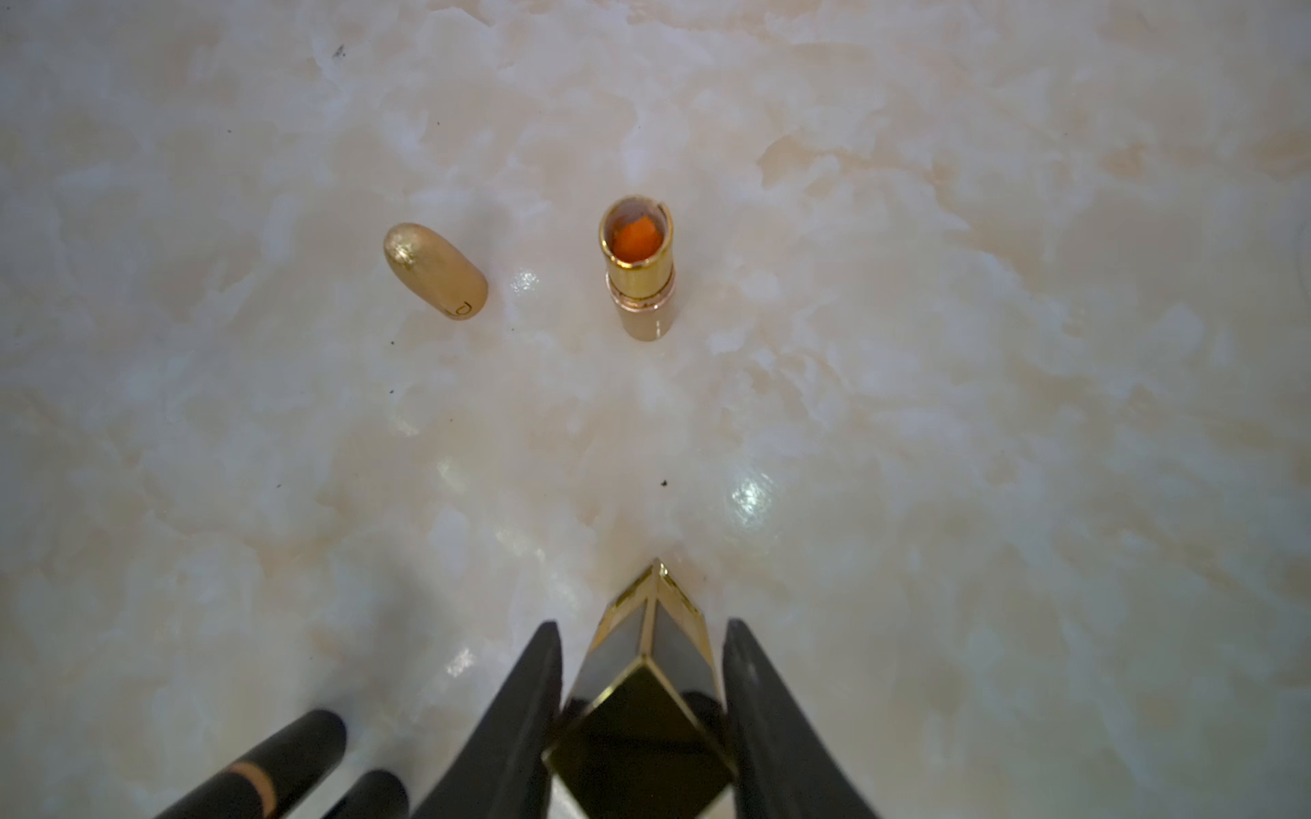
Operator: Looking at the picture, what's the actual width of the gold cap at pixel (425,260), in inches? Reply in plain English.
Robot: From the image, the width of the gold cap at pixel (425,260) is estimated at 0.7 in.
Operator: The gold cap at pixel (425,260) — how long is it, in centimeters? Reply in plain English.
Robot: The longest side of the gold cap at pixel (425,260) is approximately 3.7 cm.
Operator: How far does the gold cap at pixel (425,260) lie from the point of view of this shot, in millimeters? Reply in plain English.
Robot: The gold cap at pixel (425,260) lies at roughly 130 mm from the camera.
